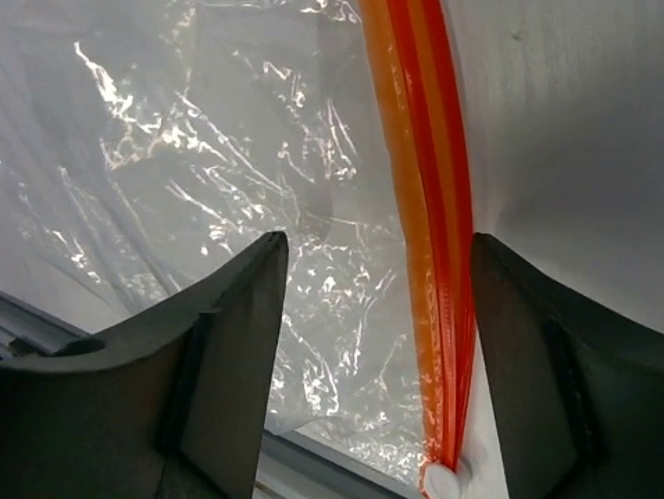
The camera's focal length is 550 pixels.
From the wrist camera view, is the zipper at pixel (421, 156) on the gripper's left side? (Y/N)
N

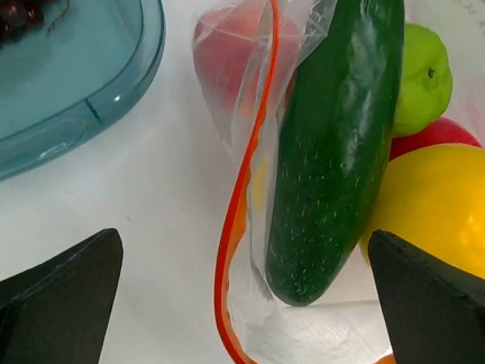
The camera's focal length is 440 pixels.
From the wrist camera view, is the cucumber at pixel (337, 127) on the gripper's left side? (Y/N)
N

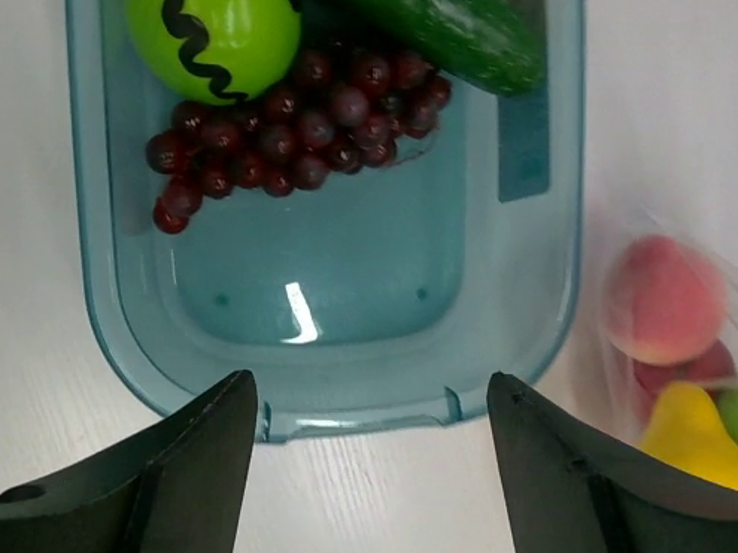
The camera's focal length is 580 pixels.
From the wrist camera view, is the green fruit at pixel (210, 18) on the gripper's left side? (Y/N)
Y

